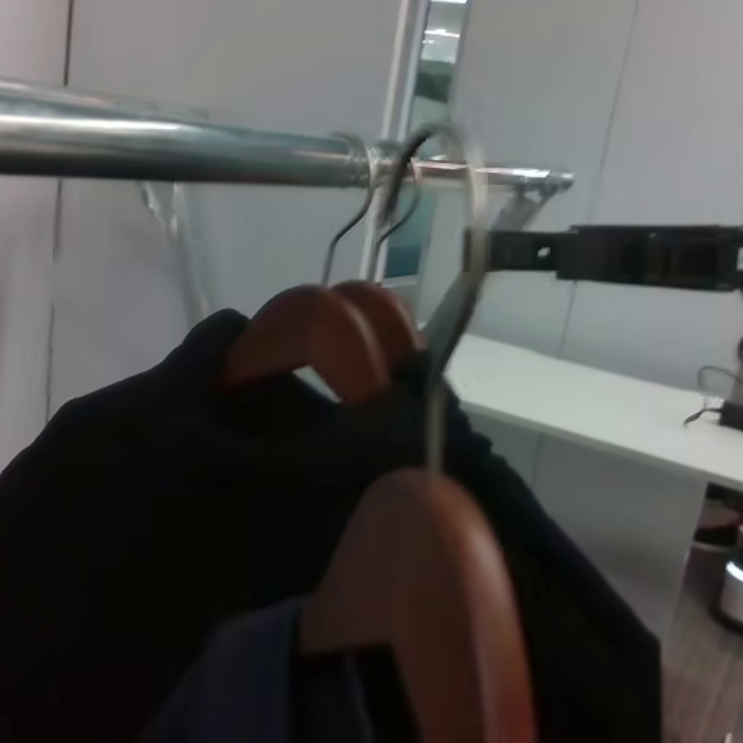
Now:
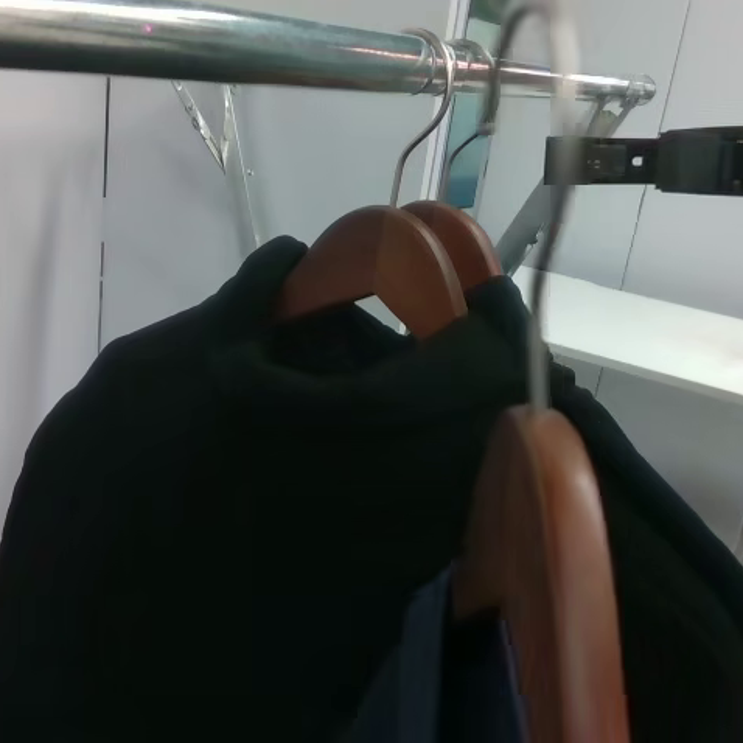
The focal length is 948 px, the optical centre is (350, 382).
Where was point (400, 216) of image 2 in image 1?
[330, 296]
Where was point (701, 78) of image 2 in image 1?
[629, 160]
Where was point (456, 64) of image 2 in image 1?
[380, 162]
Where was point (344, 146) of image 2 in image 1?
[288, 222]
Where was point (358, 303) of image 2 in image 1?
[295, 372]
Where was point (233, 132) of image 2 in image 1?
[181, 206]
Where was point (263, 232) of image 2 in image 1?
[209, 298]
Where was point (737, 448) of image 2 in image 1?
[672, 512]
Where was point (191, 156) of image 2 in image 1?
[141, 227]
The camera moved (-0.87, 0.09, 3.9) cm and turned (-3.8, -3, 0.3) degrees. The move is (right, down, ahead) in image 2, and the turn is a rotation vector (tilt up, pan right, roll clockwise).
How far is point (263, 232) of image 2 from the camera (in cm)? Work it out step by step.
In image 1: (209, 298)
Lens distortion: small
With the camera's turn undone = (209, 298) rotated by (3.8, 3, -0.3) degrees = (258, 236)
Parallax in x = 258 - 263 = -5 px, too small to triangulate
Estimated depth ~ 108.8 cm
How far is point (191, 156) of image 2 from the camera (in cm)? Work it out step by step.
In image 1: (141, 227)
Lens distortion: small
With the camera's turn undone = (141, 227) rotated by (3.8, 3, -0.3) degrees = (189, 165)
Parallax in y = 165 - 156 = 9 px, too small to triangulate
Estimated depth ~ 111.2 cm
